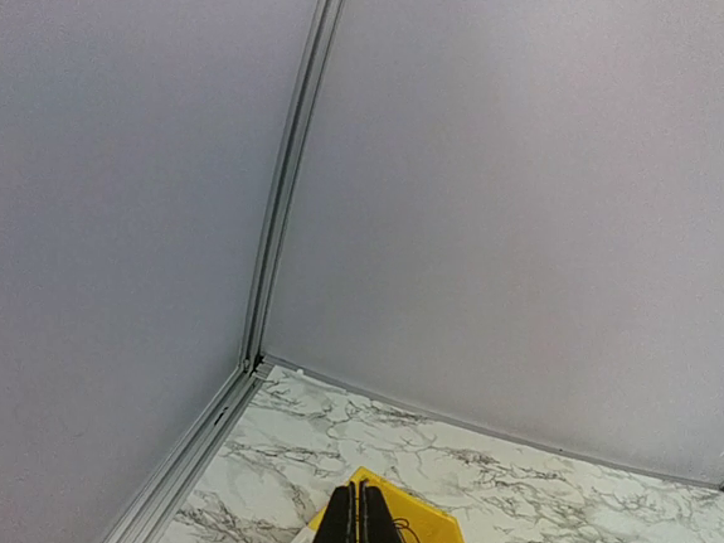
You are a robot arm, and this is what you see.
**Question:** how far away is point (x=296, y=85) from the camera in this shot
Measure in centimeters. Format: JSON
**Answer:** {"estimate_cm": 57.7}

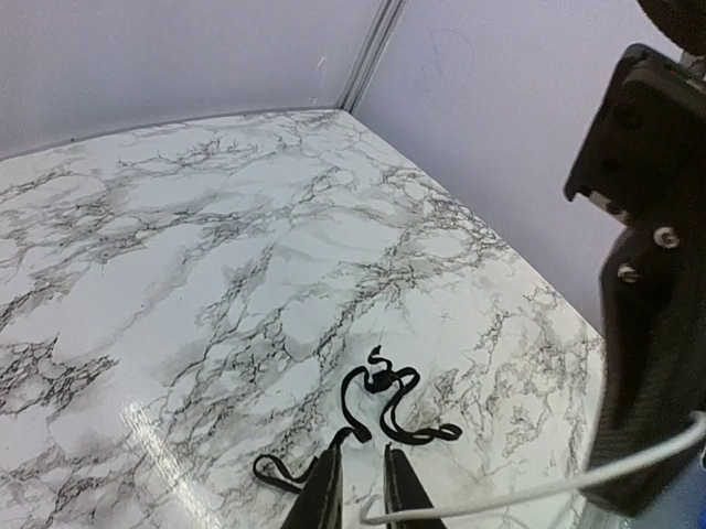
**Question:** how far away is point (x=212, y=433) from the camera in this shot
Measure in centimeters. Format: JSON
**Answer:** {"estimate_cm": 22.9}

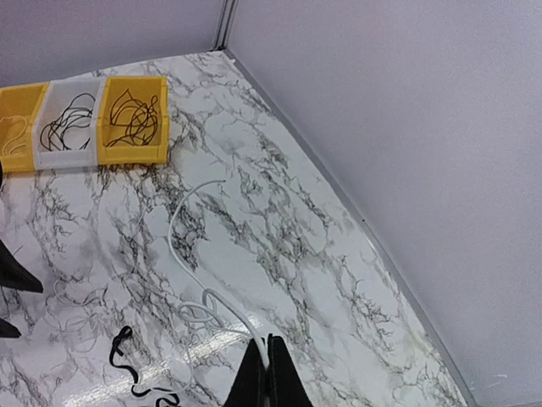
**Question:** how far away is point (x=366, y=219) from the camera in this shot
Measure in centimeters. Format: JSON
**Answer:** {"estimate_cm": 56.8}

